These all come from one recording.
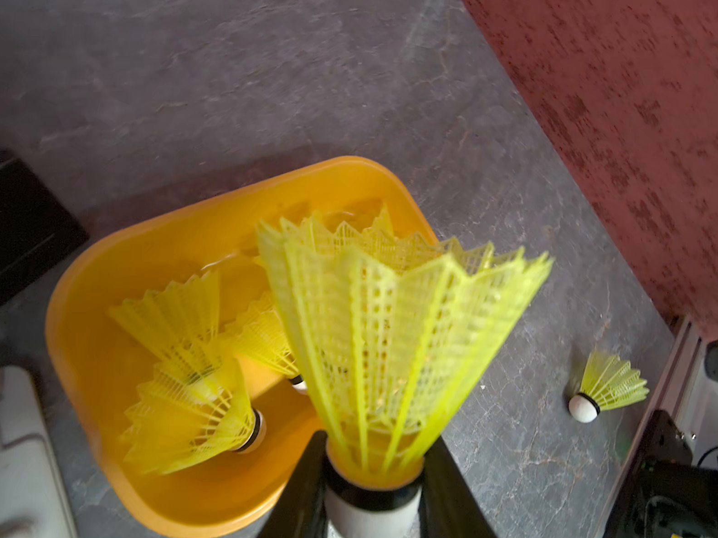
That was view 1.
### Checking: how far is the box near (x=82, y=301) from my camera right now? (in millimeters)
about 168 mm

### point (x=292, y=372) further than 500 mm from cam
no

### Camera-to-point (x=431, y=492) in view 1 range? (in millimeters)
about 69 mm

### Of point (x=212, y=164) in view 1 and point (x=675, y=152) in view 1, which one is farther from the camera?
point (x=675, y=152) in view 1

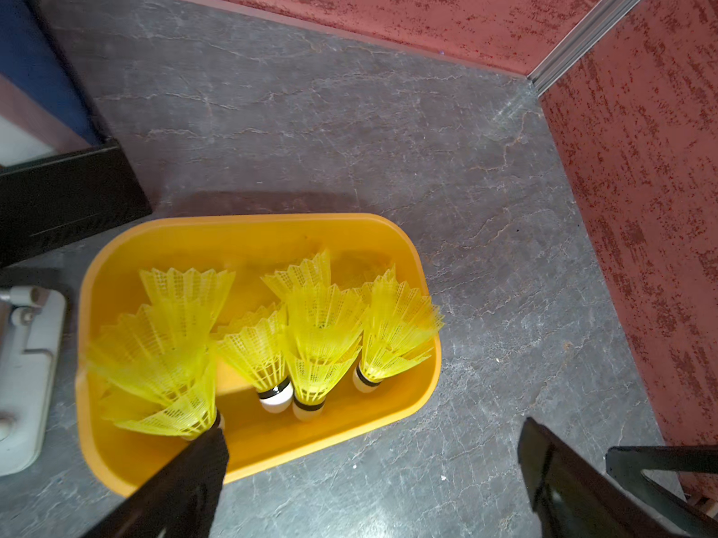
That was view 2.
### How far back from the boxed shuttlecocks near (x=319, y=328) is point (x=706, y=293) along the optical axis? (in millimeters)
about 198 mm

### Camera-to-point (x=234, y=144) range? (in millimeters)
about 325 mm

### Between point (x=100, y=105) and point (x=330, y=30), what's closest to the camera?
point (x=100, y=105)

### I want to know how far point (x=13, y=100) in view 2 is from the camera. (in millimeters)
about 180 mm

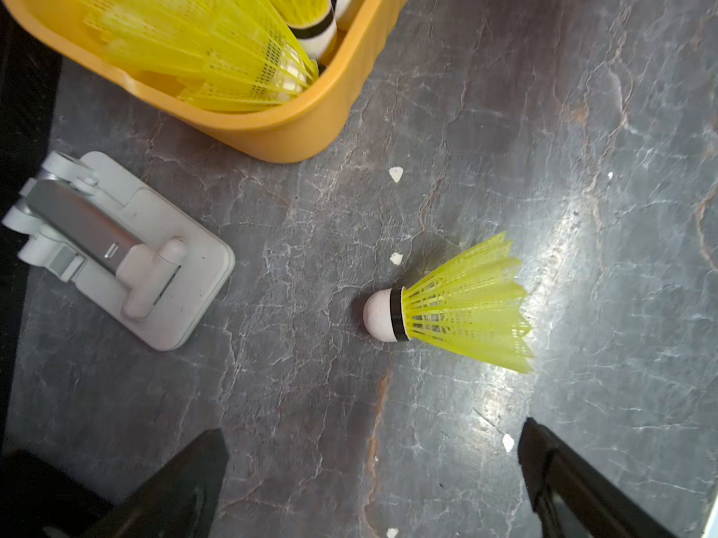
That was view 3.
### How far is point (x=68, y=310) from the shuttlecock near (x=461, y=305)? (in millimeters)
about 226 mm

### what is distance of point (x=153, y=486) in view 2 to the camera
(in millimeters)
about 73 mm

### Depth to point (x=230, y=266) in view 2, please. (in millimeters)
about 281 mm

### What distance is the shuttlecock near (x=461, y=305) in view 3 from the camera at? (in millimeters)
about 139 mm

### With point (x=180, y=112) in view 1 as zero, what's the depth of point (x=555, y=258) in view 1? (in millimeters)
about 142 mm

